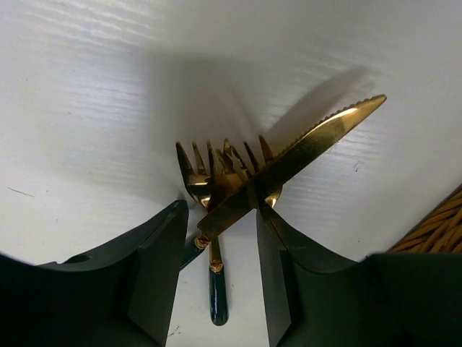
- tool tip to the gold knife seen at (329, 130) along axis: 0.7 cm
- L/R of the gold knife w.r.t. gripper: Right
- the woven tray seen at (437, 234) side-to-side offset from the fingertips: 12.3 cm to the right
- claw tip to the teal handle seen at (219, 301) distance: 9.4 cm
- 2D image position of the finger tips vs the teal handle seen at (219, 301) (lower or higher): Higher
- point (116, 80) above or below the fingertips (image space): Above
